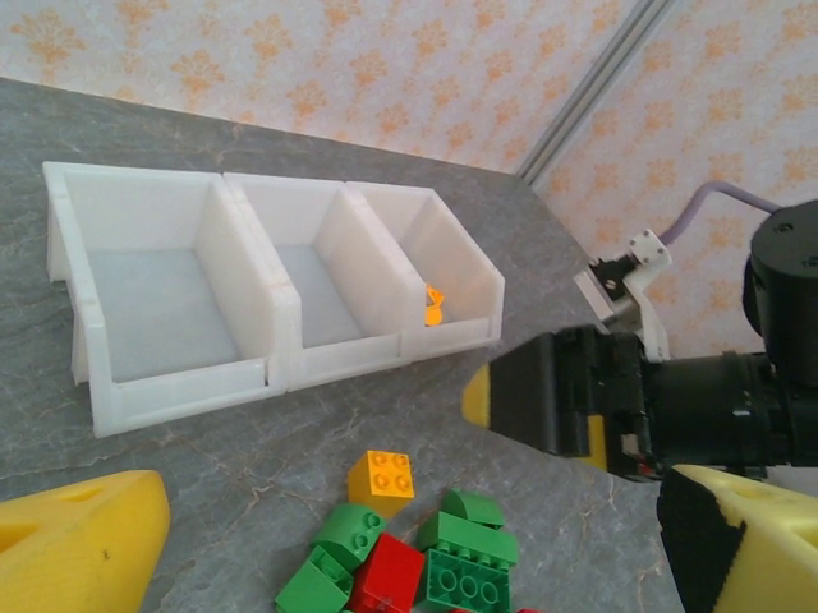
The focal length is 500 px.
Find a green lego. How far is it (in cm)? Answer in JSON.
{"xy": [453, 581], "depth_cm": 32.6}
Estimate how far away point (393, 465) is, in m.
0.34
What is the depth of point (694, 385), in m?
0.25
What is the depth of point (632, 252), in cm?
28.7
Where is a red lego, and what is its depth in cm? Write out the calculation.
Position in the image: (387, 580)
Opposite edges: (359, 569), (417, 586)
Apparent size = sqrt((417 - 359)^2 + (586 - 569)^2) = 60 px
Real size: about 3.7 cm
Distance = focal length * real size / apparent size = 500 * 3.7 / 60 = 30.8 cm
